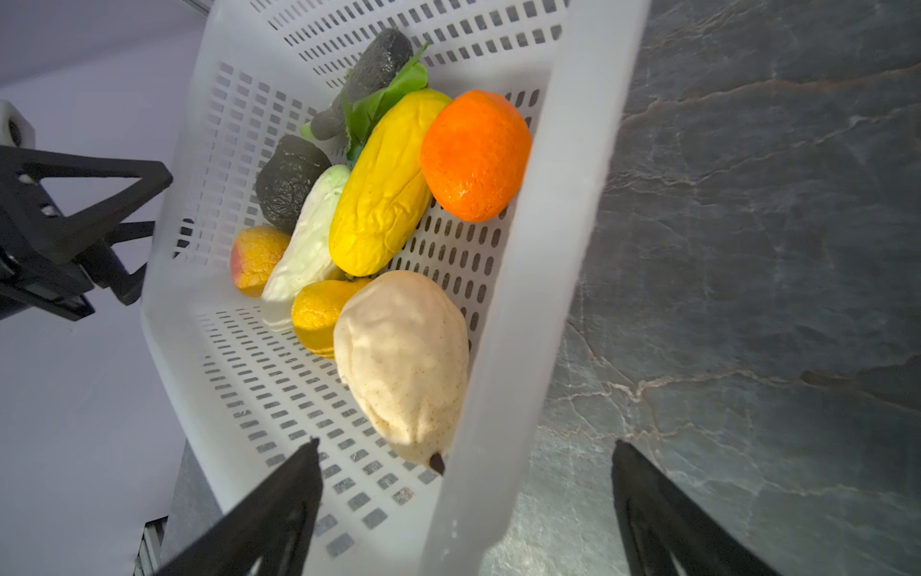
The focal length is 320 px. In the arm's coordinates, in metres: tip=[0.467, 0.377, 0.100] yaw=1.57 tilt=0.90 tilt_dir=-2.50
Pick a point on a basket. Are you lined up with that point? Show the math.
Basket: pixel (257, 394)
Where the gripper would land if lowered vertically: (563, 416)
Offset right in the picture ≈ -0.141 m
Offset up in the picture ≈ 0.008 m
Picture right, in the arm's axes = (cos(yaw), sin(yaw)) = (cos(1.57), sin(1.57)) = (0.001, 1.000)
Picture up, in the arm's axes = (-sin(yaw), cos(yaw)) = (-1.000, 0.001)
Move = offset right × picture right + offset up × picture up = -0.141 × (0.001, 1.000) + 0.008 × (-1.000, 0.001) = (-0.008, -0.141) m
Target = tip + move = (0.467, 0.377) + (-0.008, -0.141) = (0.459, 0.236) m
Length of the move = √((-0.008)² + (-0.141)²) = 0.141 m
Lined up (within 0.02 m)? 0.141 ≥ 0.02, so no
